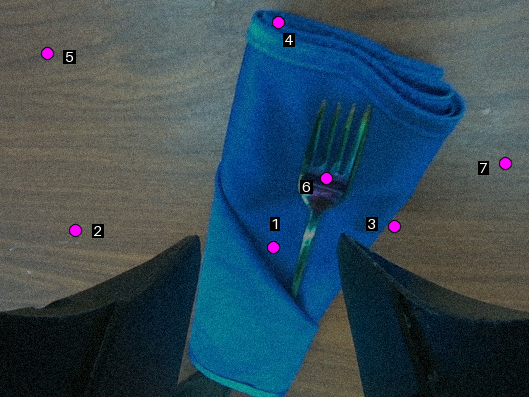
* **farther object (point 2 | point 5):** point 2
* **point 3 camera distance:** 6.7 in
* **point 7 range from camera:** 5.4 in
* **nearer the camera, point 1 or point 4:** point 4
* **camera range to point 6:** 5.7 in
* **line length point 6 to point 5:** 6.0 in
